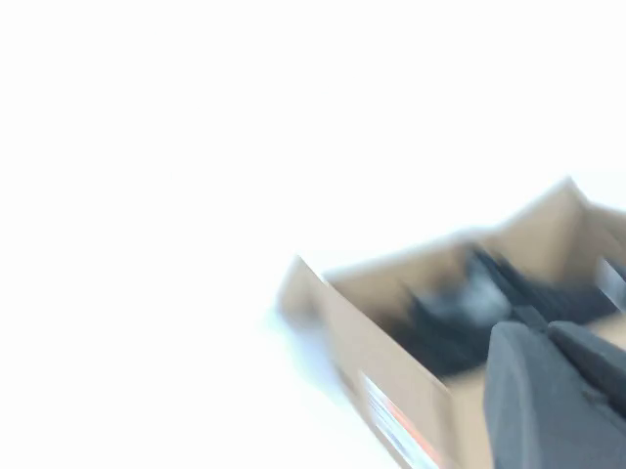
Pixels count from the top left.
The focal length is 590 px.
**Question:** Estimate the camera's range to the spot at (438, 369). (in m) Number only.
**Answer:** 0.543

**Question:** Point to the box.
**Answer:** (391, 392)

